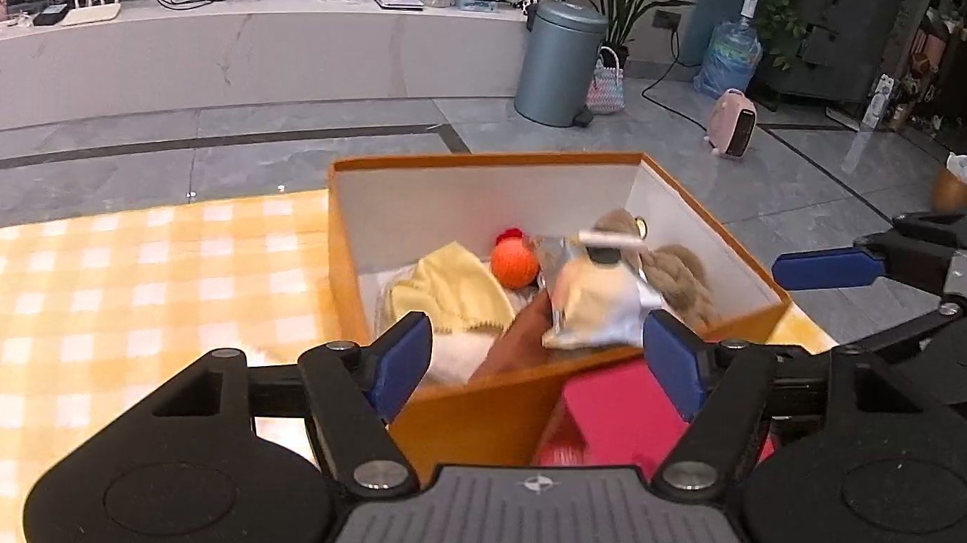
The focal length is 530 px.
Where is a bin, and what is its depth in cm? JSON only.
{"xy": [560, 64], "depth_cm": 168.0}
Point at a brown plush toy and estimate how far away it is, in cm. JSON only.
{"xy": [677, 283], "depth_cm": 36.9}
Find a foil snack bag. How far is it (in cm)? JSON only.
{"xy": [599, 297], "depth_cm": 28.8}
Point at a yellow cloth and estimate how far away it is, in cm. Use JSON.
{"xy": [451, 290], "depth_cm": 39.9}
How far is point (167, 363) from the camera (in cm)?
29.1
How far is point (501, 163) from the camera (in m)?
0.423
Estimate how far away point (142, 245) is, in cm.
37.2
